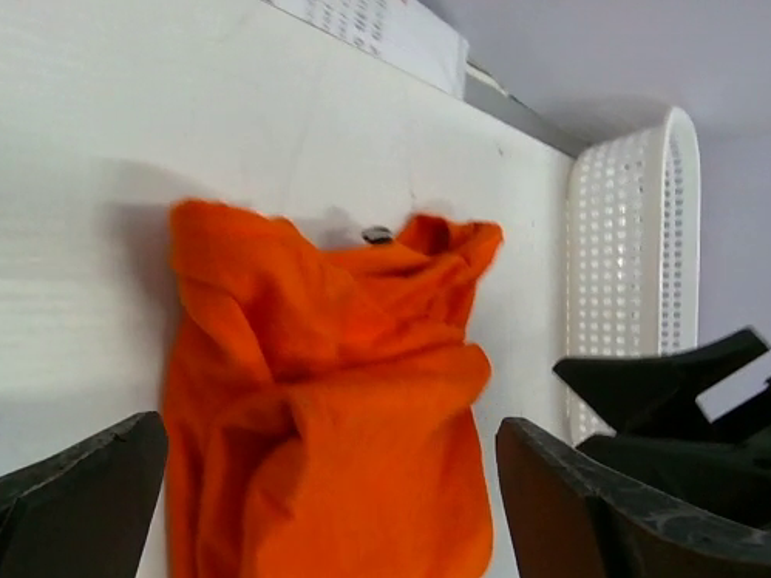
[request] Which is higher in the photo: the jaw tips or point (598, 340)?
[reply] point (598, 340)
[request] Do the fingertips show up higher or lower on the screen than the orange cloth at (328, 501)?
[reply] higher
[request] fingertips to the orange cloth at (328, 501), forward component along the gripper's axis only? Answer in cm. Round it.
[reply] 3 centimeters
